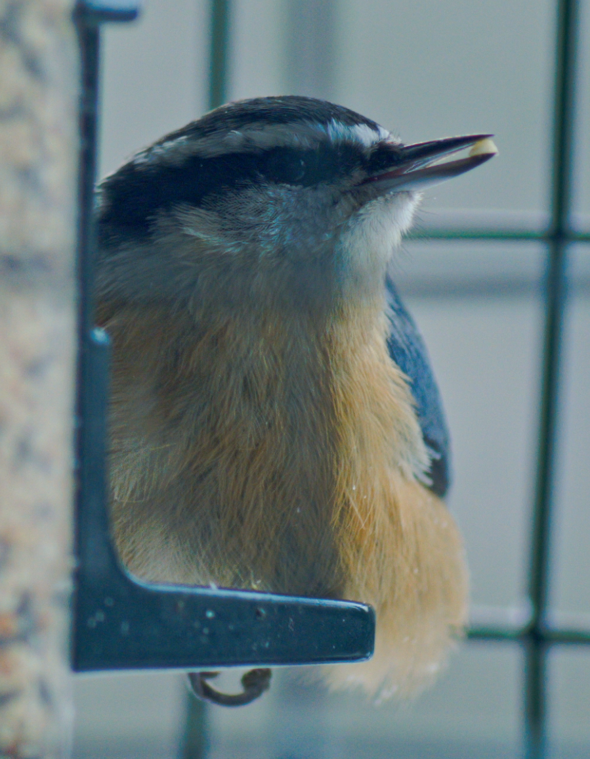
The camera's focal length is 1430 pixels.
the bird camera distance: 16.8 cm
